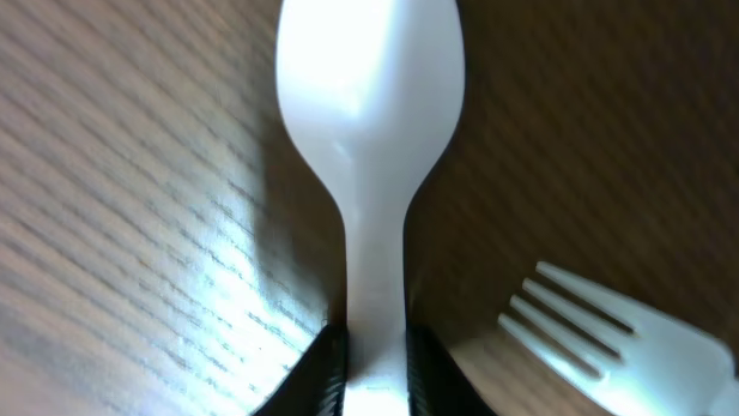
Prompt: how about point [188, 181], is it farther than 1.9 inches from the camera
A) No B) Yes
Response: B) Yes

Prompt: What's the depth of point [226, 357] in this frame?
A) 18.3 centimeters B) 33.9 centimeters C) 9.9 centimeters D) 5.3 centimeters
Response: C) 9.9 centimeters

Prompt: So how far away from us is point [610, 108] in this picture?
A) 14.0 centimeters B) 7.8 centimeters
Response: B) 7.8 centimeters

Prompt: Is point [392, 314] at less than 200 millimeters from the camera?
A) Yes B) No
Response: A) Yes

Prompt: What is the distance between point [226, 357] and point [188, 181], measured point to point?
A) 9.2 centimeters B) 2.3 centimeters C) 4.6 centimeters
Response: C) 4.6 centimeters

